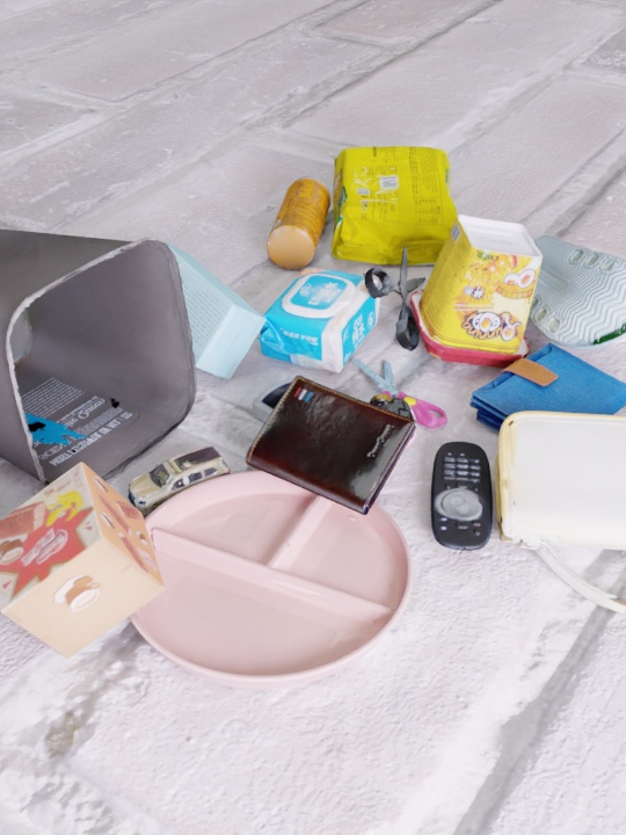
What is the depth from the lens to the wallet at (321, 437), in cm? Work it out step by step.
Edge pixels: (269, 417), (393, 469)
True span across the line of sight: about 11.6 cm
Span in the image = sqrt((393 - 269)^2 + (469 - 417)^2) = 134 px
Focal length: about 1060 px
Distance = focal length * true span / span in the image = 1060 * 11.6 / 134 = 91.8 cm
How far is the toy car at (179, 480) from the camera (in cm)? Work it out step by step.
Edge pixels: (129, 501), (221, 454)
True span across the line of sight: about 8.9 cm
Span in the image = sqrt((221 - 129)^2 + (501 - 454)^2) = 103 px
Distance = focal length * true span / span in the image = 1060 * 8.9 / 103 = 91.6 cm
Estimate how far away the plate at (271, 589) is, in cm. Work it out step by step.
Edge pixels: (133, 615), (396, 615)
True span across the line of sight: about 20.8 cm
Span in the image = 396 - 133 = 263 px
Distance = focal length * true span / span in the image = 1060 * 20.8 / 263 = 83.8 cm
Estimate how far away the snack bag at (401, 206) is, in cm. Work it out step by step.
Edge pixels: (332, 212), (457, 212)
True span across the line of sight: about 15.6 cm
Span in the image = 457 - 332 = 125 px
Distance = focal length * true span / span in the image = 1060 * 15.6 / 125 = 132.3 cm
